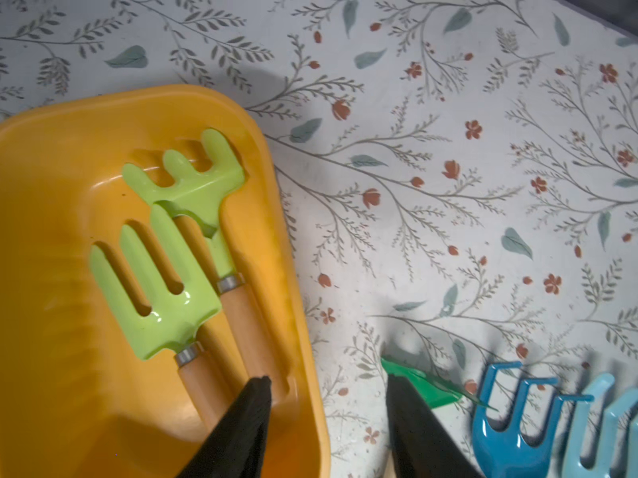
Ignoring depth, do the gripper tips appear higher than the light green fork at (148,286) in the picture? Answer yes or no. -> No
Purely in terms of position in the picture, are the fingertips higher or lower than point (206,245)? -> Lower
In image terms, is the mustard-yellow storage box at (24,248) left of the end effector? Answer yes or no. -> Yes
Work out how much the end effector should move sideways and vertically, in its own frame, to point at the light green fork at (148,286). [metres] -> 0.127 metres left and 0.029 metres down
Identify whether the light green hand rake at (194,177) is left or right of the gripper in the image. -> Left
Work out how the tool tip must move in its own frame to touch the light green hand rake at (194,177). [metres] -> 0.093 metres left, 0.038 metres up and 0.129 metres forward
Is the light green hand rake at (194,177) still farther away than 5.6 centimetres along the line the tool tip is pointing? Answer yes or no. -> Yes
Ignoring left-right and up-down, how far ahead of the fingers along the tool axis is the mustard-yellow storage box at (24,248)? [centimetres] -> 7.7 centimetres
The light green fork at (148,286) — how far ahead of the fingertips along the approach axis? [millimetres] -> 97 millimetres
